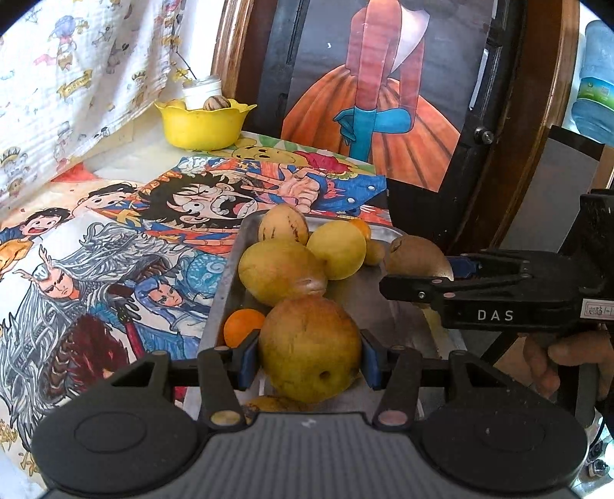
I'm trying to tell which is farther from the camera, the surface at x=379, y=326 or the surface at x=496, y=73.
a: the surface at x=379, y=326
b: the surface at x=496, y=73
b
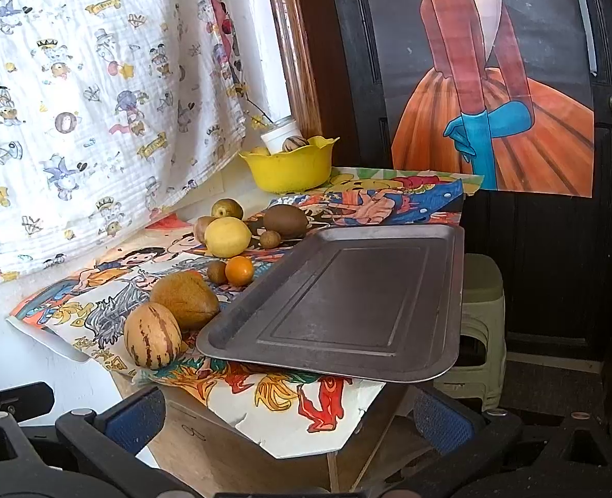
I'm trying to tell which is farther from the camera, the surface at x=75, y=138 or the surface at x=577, y=160.
a: the surface at x=75, y=138
b: the surface at x=577, y=160
b
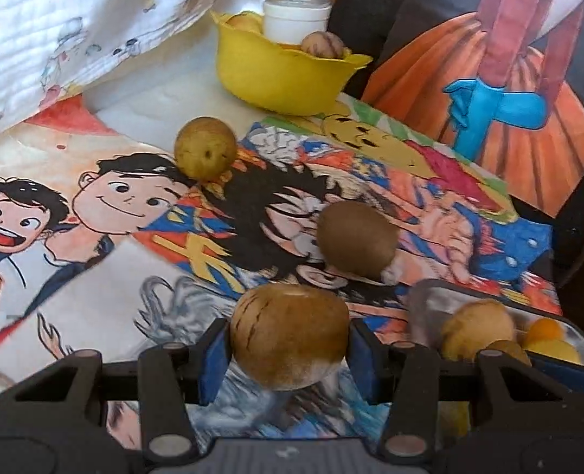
I'm trying to tell which is farther from the camera, the surface at x=36, y=91 or the surface at x=556, y=138.
a: the surface at x=36, y=91
b: the surface at x=556, y=138
b
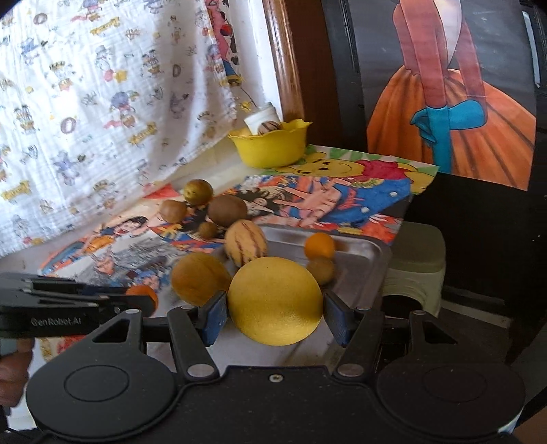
I'm trying to tell which is farther from the camera, the surface at x=158, y=59 or the surface at x=378, y=213.
a: the surface at x=378, y=213
b: the surface at x=158, y=59
b
